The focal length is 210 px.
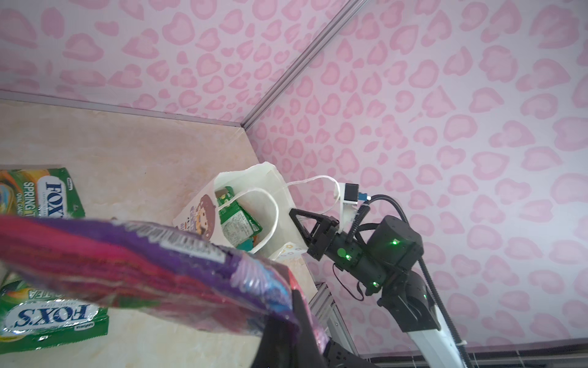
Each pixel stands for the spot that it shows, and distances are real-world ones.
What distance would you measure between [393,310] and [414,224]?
40.0 centimetres

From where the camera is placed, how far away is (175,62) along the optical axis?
0.540 m

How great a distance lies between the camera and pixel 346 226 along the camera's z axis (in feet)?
1.293

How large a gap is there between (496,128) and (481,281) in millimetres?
392

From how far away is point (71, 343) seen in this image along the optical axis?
326 millimetres

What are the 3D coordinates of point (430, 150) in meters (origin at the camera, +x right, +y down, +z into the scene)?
(0.425, -0.093, 0.606)

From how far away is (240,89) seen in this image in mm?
751

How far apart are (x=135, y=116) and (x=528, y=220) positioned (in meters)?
1.060

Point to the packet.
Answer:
(143,254)

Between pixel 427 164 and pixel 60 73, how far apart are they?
934 millimetres

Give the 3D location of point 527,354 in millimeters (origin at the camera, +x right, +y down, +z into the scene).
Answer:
(613, 403, 522)

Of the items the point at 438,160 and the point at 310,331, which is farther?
the point at 438,160

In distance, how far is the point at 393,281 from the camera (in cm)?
34.6

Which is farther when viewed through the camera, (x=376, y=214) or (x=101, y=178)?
(x=376, y=214)

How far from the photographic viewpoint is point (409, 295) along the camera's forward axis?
1.083 feet

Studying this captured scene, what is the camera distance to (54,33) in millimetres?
377

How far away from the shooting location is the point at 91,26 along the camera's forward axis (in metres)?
0.394

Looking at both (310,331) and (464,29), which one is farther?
(464,29)
